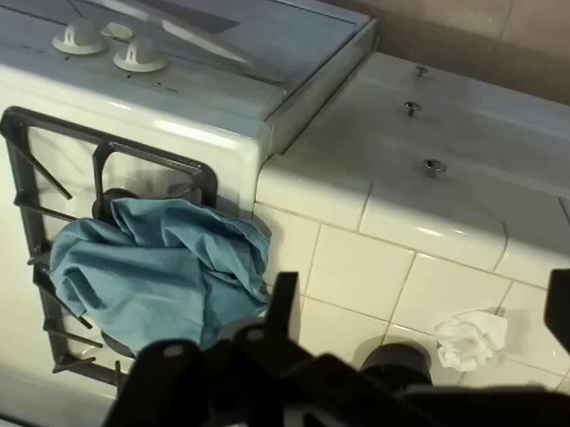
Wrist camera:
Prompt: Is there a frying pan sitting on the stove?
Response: No, there is no frying pan on the stove.

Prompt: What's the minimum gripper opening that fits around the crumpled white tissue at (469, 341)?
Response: Looks like 85 mm.

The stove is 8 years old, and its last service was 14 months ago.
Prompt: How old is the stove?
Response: 8 years old

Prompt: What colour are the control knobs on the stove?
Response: The stove's control knobs are white.

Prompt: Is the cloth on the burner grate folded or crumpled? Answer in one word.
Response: Crumpled

